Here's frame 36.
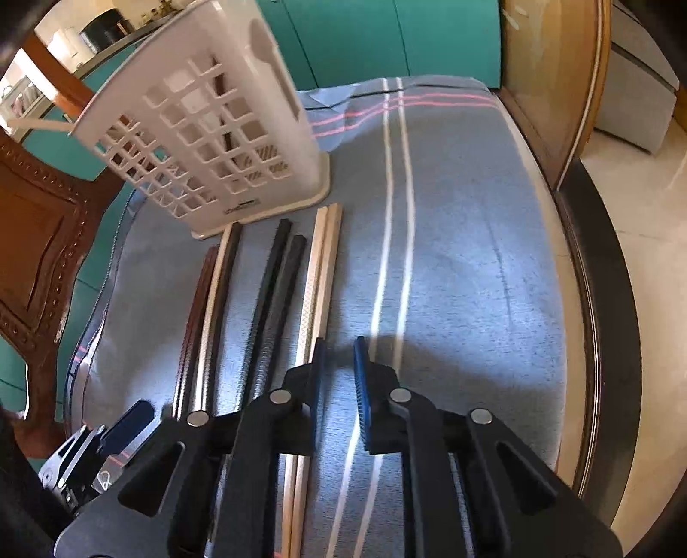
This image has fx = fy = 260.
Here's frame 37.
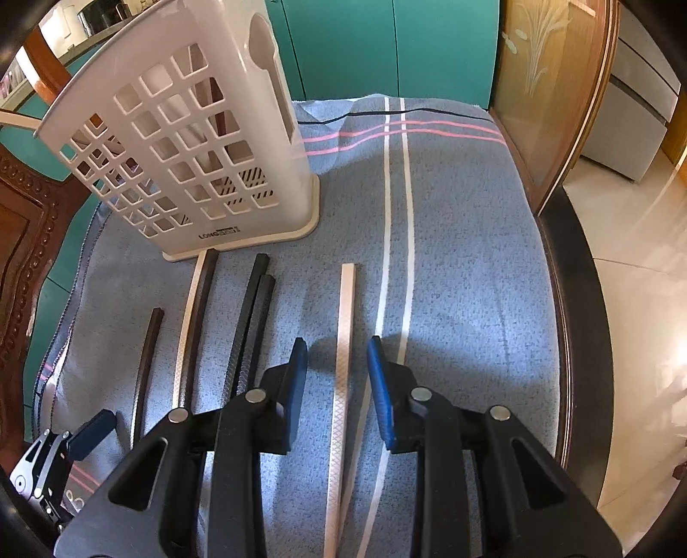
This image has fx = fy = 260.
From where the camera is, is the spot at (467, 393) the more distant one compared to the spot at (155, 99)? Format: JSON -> {"estimate": true}
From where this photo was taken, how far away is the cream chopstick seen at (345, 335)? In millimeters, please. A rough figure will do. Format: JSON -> {"estimate_mm": 127}
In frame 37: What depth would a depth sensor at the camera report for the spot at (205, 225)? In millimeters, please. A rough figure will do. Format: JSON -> {"estimate_mm": 152}
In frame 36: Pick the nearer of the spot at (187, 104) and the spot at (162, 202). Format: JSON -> {"estimate": "spot at (187, 104)"}
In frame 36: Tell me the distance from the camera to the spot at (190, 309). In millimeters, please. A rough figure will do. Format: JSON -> {"estimate_mm": 177}
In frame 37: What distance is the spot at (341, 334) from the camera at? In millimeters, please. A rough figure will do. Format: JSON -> {"estimate_mm": 128}
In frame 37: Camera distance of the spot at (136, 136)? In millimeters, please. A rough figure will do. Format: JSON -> {"estimate_mm": 83}
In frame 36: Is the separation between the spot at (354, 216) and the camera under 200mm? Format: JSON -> {"estimate": true}
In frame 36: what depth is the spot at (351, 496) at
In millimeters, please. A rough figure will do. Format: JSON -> {"estimate_mm": 95}
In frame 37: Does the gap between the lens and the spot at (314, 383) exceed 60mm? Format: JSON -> {"estimate": true}
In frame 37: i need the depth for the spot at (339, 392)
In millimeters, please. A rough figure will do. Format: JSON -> {"estimate_mm": 116}
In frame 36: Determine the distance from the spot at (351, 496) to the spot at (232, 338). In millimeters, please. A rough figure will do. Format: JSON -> {"estimate_mm": 117}
